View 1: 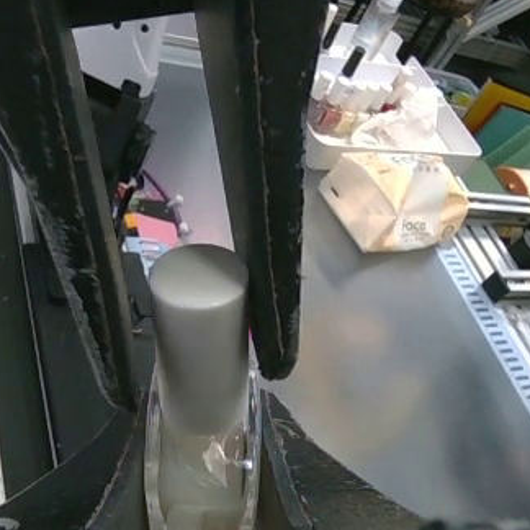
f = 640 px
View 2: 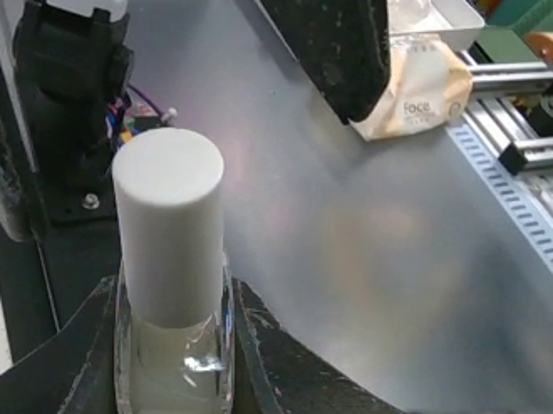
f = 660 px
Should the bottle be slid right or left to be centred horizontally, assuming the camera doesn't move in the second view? Right.
